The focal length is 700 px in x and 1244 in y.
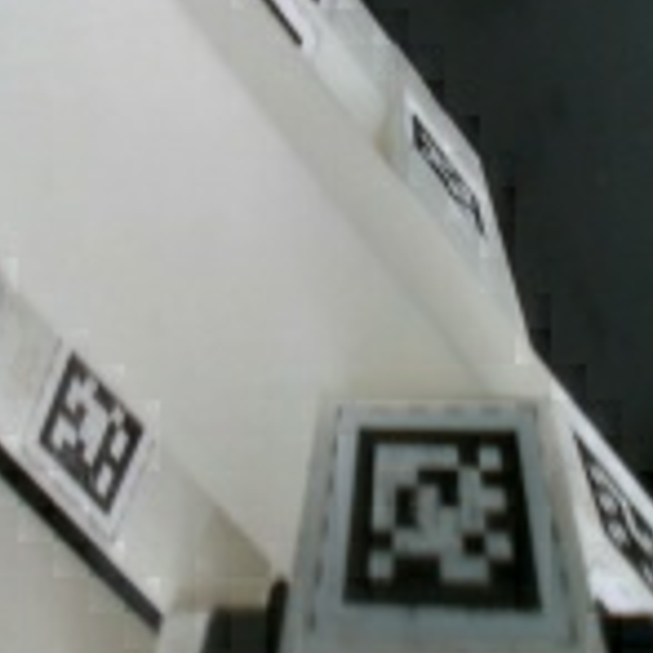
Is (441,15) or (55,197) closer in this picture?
(55,197)

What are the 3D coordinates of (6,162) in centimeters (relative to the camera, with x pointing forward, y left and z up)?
(10.6, 4.6, 1.3)

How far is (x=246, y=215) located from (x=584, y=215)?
0.120 meters

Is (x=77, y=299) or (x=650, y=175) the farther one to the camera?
(x=650, y=175)

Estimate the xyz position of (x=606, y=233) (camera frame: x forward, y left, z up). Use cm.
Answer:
(19.1, -7.8, 1.5)

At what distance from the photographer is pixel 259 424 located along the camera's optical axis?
11.2 cm

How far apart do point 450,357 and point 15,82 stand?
0.221ft

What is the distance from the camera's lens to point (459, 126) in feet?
0.614

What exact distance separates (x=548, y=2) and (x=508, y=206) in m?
0.033

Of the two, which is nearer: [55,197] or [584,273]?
[55,197]

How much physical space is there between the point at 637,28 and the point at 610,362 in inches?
2.14

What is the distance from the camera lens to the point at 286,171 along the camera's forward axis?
0.338 ft

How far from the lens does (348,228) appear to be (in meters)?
0.105

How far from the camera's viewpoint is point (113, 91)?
0.336 feet

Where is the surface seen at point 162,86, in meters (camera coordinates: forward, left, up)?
(0.102, 0.023, 0.019)

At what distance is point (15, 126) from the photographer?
10.4 cm

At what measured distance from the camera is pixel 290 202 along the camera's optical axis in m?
0.104

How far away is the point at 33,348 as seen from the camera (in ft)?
0.586

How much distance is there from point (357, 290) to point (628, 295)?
12.0cm

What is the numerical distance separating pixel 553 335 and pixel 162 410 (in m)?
0.126

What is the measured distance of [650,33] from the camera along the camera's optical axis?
0.178m
